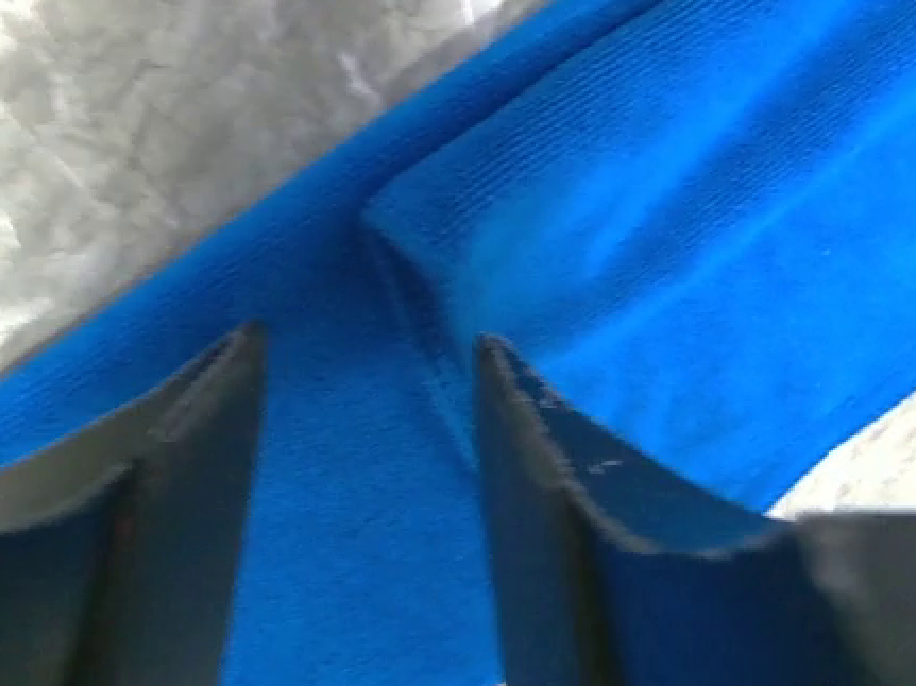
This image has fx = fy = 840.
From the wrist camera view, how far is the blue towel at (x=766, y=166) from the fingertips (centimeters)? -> 9.1 cm
